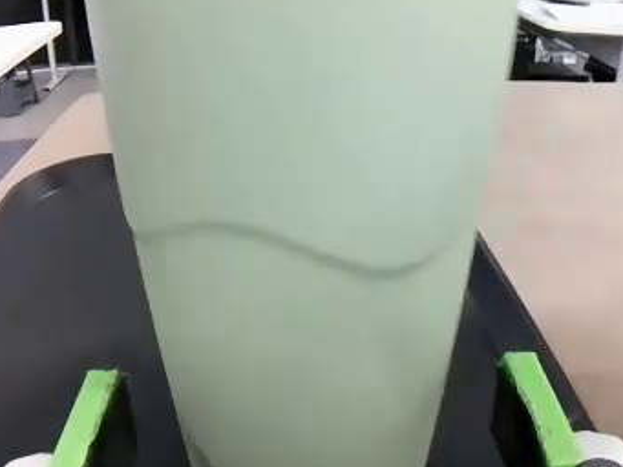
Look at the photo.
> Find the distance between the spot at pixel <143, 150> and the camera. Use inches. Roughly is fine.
4
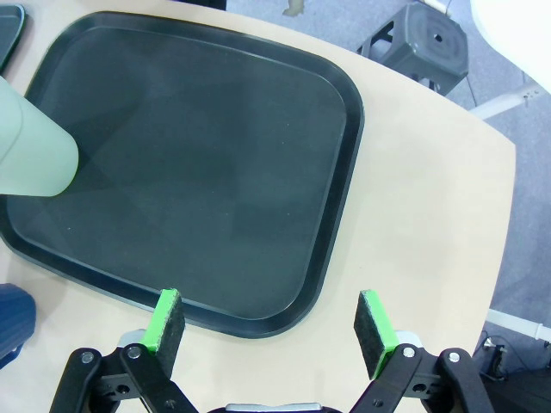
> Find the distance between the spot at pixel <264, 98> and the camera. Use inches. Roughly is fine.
11
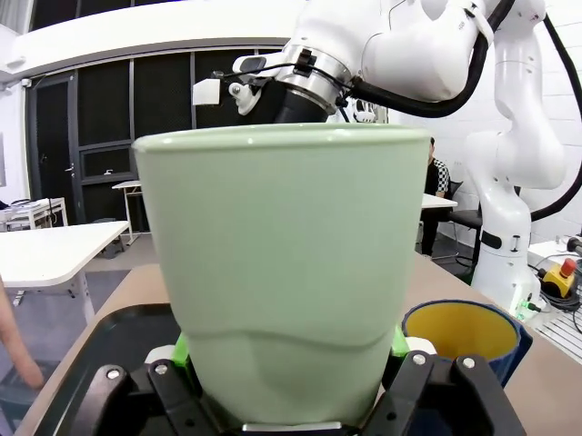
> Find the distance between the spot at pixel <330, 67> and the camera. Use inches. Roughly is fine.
13
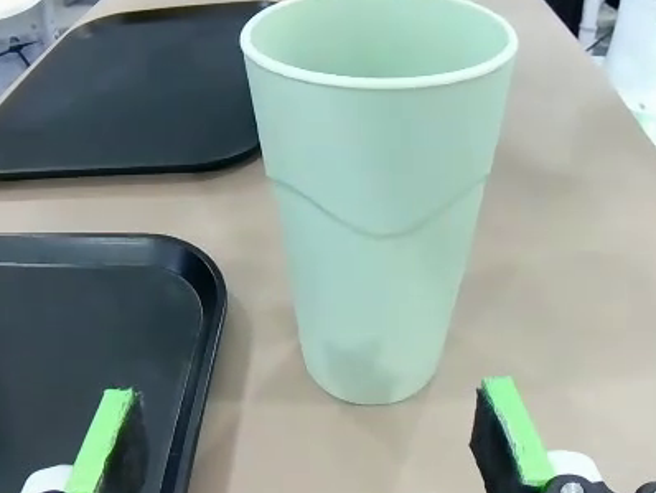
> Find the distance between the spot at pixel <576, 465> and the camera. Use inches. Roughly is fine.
4
